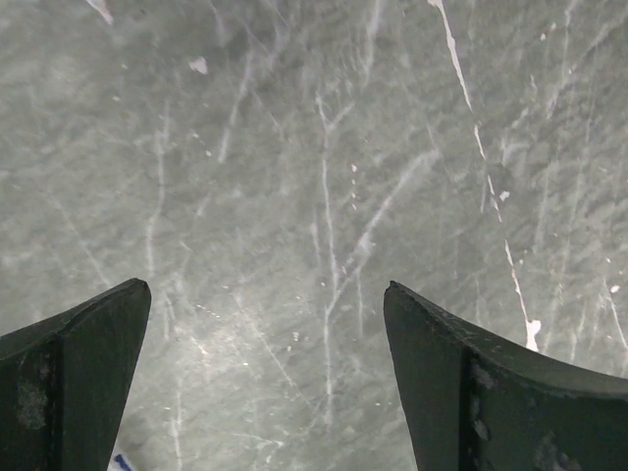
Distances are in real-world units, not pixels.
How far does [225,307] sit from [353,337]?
0.112m

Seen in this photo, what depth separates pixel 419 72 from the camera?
324mm

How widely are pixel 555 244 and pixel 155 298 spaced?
1.106ft

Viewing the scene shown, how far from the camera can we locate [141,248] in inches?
12.48

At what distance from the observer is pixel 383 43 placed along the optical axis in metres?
0.315

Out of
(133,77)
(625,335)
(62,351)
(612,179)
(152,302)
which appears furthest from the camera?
(625,335)

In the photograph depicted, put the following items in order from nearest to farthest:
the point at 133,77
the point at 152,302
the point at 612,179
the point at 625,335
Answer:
1. the point at 133,77
2. the point at 152,302
3. the point at 612,179
4. the point at 625,335

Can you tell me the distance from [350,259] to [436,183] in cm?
9.1

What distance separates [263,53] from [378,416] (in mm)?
319

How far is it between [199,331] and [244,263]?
6.8 centimetres

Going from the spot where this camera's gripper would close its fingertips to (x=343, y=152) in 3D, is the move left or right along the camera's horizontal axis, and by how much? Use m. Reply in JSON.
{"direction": "right", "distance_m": 0.040}

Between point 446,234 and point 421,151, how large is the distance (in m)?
0.071

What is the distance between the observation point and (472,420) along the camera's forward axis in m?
0.083

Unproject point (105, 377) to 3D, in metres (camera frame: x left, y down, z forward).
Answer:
(0.056, 0.038, 0.109)

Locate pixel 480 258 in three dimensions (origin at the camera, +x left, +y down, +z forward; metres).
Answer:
(-0.139, 0.019, 0.366)

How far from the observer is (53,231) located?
0.994 ft

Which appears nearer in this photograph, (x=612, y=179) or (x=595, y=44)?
(x=595, y=44)

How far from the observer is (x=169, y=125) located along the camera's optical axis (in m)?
0.301

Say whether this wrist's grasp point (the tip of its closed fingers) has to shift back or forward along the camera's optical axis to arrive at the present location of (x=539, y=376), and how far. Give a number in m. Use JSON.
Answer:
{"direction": "back", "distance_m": 0.075}

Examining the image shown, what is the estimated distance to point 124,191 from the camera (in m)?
0.306

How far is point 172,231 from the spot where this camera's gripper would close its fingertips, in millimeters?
194

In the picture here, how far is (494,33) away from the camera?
32.7cm

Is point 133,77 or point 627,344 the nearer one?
point 133,77

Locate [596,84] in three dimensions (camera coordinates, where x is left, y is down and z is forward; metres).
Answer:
(-0.222, -0.119, 0.349)

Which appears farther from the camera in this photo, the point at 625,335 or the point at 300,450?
the point at 625,335

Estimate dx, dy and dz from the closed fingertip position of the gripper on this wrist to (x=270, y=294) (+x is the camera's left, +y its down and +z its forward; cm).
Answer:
(1.8, 3.0, 19.4)

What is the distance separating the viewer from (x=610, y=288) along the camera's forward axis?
0.394m
